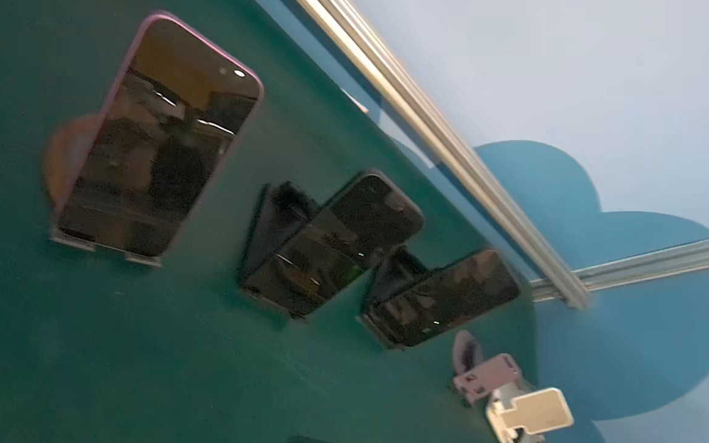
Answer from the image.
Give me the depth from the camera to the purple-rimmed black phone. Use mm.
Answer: 238 millimeters
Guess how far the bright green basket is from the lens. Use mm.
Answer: No bright green basket in view, so I can't say.
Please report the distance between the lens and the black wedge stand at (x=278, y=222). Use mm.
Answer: 393 millimeters
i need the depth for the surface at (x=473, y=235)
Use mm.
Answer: 702 millimeters
